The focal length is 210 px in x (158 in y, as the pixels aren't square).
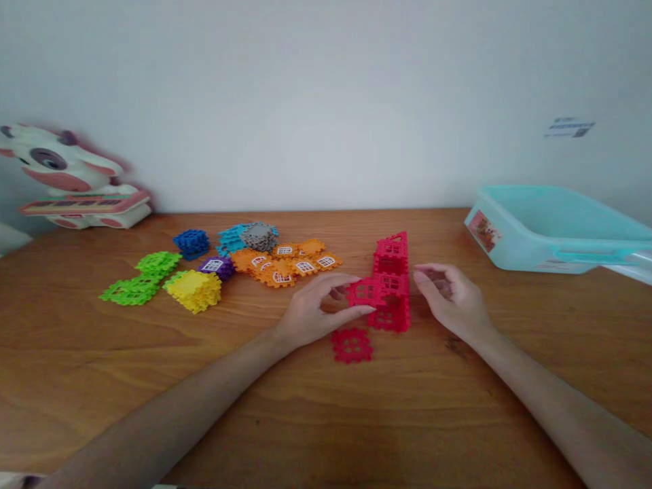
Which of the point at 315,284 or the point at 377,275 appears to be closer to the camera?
the point at 315,284

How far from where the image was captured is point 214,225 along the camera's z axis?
56.7 centimetres

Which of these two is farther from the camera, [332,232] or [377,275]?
[332,232]

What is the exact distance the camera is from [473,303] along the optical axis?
0.276 metres

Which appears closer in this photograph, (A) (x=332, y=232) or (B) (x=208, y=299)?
(B) (x=208, y=299)

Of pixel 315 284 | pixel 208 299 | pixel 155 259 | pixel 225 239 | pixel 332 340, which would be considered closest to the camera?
pixel 315 284

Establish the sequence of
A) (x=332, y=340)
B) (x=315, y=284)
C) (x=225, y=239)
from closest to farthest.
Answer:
(x=315, y=284) < (x=332, y=340) < (x=225, y=239)

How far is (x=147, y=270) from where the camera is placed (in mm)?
403

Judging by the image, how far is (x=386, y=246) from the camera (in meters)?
0.404

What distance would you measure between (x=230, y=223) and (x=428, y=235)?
0.517 metres

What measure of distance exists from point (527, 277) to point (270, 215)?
59.5 cm

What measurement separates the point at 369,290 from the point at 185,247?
1.349ft

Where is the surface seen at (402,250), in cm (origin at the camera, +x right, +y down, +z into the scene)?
(14.0, 1.4, 39.4)

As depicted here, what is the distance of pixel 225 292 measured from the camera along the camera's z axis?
38.8 centimetres

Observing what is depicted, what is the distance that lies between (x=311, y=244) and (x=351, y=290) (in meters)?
0.214

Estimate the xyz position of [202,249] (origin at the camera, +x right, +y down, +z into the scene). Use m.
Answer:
(-0.285, 0.015, 0.475)

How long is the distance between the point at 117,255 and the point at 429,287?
690 mm

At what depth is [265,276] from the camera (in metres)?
0.398

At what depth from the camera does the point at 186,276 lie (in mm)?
346

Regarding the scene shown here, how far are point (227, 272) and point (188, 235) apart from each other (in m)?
0.163

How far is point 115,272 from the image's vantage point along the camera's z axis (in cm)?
45.5

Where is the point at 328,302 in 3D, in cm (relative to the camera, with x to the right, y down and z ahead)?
(0.4, 11.7, 33.0)

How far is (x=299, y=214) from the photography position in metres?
0.608
